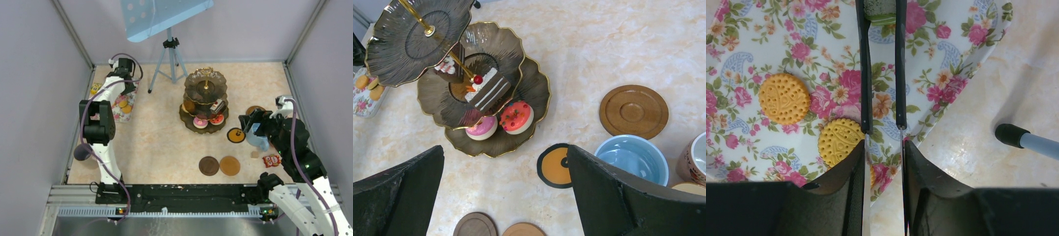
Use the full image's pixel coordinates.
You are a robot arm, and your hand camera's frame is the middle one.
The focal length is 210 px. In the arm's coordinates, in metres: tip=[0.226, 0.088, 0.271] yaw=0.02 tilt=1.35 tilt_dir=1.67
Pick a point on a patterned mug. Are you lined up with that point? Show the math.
Patterned mug: at (702, 155)
Going straight down, the gripper lands at: (555, 196)
Gap right in the image ≈ 0.221 m
Gap up in the image ≈ 0.044 m
Image right, in the arm's axes = (cos(yaw), sin(yaw)) = (cos(0.02), sin(0.02)) = (1.000, 0.020)
Image up, in the arm's axes = (-sin(yaw), cos(yaw)) = (-0.020, 1.000)
Move = gap right × image right + gap up × image up = 0.221 × (1.000, 0.020) + 0.044 × (-0.020, 1.000) = (0.220, 0.048) m
Goal = tip + move = (0.226, 0.088) + (0.220, 0.048) = (0.446, 0.136) m
Length of the move = √(0.220² + 0.048²) = 0.225 m
Lined up (within 0.02 m)? 0.225 ≥ 0.02, so no
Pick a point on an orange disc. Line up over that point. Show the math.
Orange disc: at (554, 165)
Going straight down, the gripper lands at: (555, 196)
Gap right in the image ≈ 0.004 m
Gap up in the image ≈ 0.053 m
Image right, in the arm's axes = (cos(yaw), sin(yaw)) = (cos(0.02), sin(0.02)) = (1.000, 0.020)
Image up, in the arm's axes = (-sin(yaw), cos(yaw)) = (-0.020, 1.000)
Move = gap right × image right + gap up × image up = 0.004 × (1.000, 0.020) + 0.053 × (-0.020, 1.000) = (0.003, 0.053) m
Goal = tip + move = (0.226, 0.088) + (0.003, 0.053) = (0.229, 0.141) m
Length of the move = √(0.003² + 0.053²) = 0.053 m
Lined up already (within 0.02 m)? 0.053 ≥ 0.02, so no
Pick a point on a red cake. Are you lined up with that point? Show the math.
Red cake: at (515, 117)
Going straight down, the gripper lands at: (555, 196)
Gap right in the image ≈ -0.054 m
Gap up in the image ≈ 0.139 m
Image right, in the arm's axes = (cos(yaw), sin(yaw)) = (cos(0.02), sin(0.02)) = (1.000, 0.020)
Image up, in the arm's axes = (-sin(yaw), cos(yaw)) = (-0.020, 1.000)
Move = gap right × image right + gap up × image up = -0.054 × (1.000, 0.020) + 0.139 × (-0.020, 1.000) = (-0.057, 0.138) m
Goal = tip + move = (0.226, 0.088) + (-0.057, 0.138) = (0.169, 0.226) m
Length of the move = √((-0.057)² + 0.138²) = 0.149 m
Lined up (within 0.02 m)? 0.149 ≥ 0.02, so no
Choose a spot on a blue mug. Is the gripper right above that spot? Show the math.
Blue mug: at (631, 156)
Going straight down, the gripper lands at: (555, 196)
Gap right in the image ≈ 0.131 m
Gap up in the image ≈ 0.052 m
Image right, in the arm's axes = (cos(yaw), sin(yaw)) = (cos(0.02), sin(0.02)) = (1.000, 0.020)
Image up, in the arm's axes = (-sin(yaw), cos(yaw)) = (-0.020, 1.000)
Move = gap right × image right + gap up × image up = 0.131 × (1.000, 0.020) + 0.052 × (-0.020, 1.000) = (0.130, 0.055) m
Goal = tip + move = (0.226, 0.088) + (0.130, 0.055) = (0.356, 0.143) m
Length of the move = √(0.130² + 0.055²) = 0.141 m
Lined up (within 0.02 m)? 0.141 ≥ 0.02, so no
